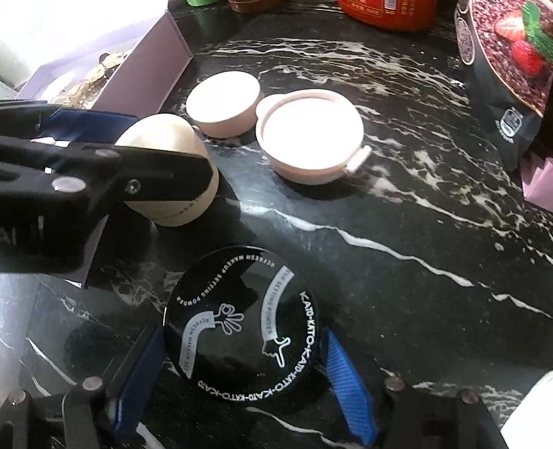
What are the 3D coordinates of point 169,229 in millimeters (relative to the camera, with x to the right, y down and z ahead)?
(-65, 2, 162)

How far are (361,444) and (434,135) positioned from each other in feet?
0.609

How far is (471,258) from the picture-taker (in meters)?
0.128

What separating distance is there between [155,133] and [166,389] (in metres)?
0.137

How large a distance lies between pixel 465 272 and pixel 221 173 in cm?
15.5

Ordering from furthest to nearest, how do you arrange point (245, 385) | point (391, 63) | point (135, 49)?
point (391, 63) > point (135, 49) > point (245, 385)

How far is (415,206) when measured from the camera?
14.4cm

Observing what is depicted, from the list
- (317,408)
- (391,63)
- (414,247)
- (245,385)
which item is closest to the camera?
(245,385)

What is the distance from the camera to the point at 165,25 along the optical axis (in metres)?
0.178

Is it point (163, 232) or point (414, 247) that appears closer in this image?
point (414, 247)

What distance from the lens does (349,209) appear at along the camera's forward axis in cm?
14.9

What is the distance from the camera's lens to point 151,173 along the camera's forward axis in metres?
0.086

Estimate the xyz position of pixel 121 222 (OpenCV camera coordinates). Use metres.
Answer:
(-0.105, -0.003, 0.171)

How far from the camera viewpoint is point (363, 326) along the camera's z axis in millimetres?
126

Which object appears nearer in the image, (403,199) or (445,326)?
(445,326)

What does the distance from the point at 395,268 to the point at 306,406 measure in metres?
0.082

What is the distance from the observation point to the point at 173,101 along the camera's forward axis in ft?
0.675

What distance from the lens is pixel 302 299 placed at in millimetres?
99

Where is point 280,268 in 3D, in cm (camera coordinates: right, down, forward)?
(0.2, 1.7, 10.5)

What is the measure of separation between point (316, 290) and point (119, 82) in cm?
18.3

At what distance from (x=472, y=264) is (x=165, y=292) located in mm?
175

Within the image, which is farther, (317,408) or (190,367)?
(317,408)

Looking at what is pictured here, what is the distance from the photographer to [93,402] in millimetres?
51
